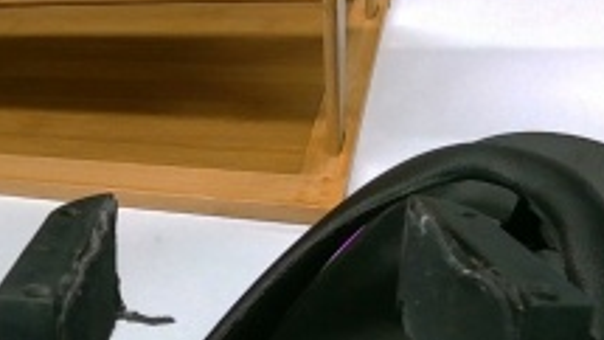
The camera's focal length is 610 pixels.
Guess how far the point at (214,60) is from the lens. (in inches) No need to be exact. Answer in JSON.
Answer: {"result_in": 14}
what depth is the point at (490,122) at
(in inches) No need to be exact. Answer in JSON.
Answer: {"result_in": 12}
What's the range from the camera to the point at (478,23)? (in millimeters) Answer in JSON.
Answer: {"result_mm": 378}
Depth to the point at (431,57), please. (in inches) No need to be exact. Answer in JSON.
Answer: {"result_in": 14}
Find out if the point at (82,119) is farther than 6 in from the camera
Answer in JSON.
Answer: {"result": true}
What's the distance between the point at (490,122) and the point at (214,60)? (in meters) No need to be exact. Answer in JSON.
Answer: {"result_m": 0.15}
